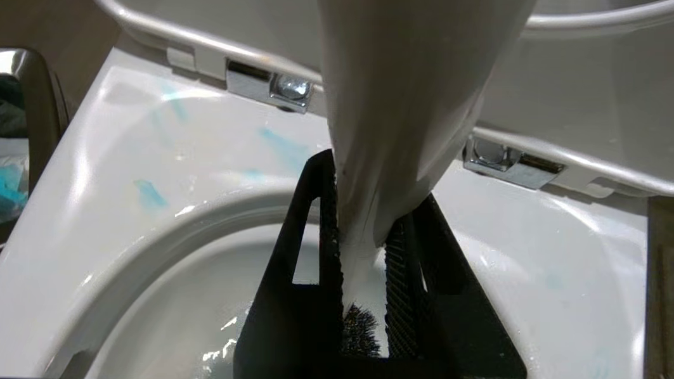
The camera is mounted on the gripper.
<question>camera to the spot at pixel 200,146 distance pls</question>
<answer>In this image, the depth of the spot at pixel 200,146 is roughly 0.259m.</answer>
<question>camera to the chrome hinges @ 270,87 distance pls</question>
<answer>In this image, the depth of the chrome hinges @ 270,87 is roughly 0.267m.</answer>
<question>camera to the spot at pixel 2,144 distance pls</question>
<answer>In this image, the depth of the spot at pixel 2,144 is roughly 0.466m.</answer>
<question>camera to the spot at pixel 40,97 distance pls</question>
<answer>In this image, the depth of the spot at pixel 40,97 is roughly 0.383m.</answer>
